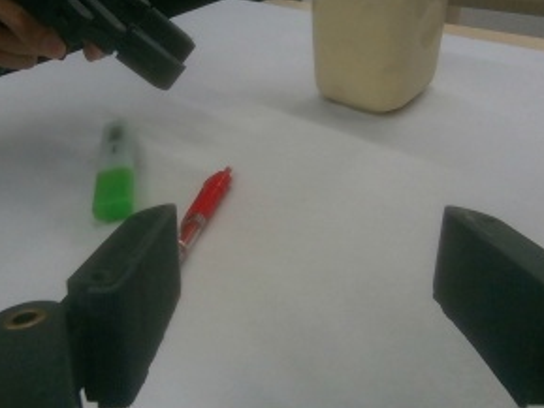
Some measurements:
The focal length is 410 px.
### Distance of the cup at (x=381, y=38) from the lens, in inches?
11.3 inches

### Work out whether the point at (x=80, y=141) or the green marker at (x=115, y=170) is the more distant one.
the point at (x=80, y=141)

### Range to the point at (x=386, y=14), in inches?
10.9 inches

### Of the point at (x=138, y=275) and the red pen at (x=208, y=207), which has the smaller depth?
the point at (x=138, y=275)

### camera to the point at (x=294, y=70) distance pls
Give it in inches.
16.2 inches

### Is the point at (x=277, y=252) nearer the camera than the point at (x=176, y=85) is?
yes

